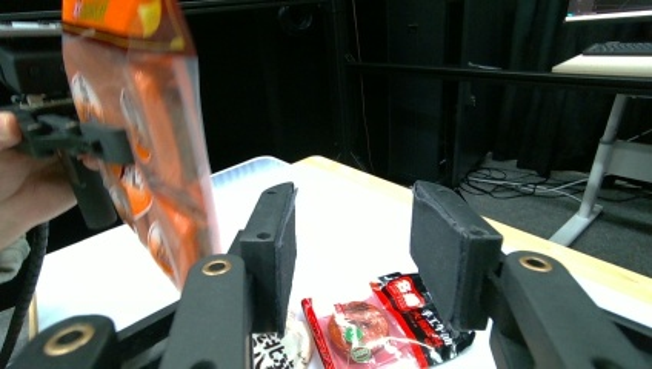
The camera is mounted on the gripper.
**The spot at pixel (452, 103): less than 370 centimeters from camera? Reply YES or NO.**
YES

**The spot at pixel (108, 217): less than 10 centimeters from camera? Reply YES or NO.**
NO

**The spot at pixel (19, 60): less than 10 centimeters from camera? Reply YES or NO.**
NO

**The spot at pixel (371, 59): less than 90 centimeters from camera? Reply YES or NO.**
NO

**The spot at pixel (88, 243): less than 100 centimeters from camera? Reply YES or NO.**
YES

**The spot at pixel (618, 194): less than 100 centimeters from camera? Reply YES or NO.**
NO

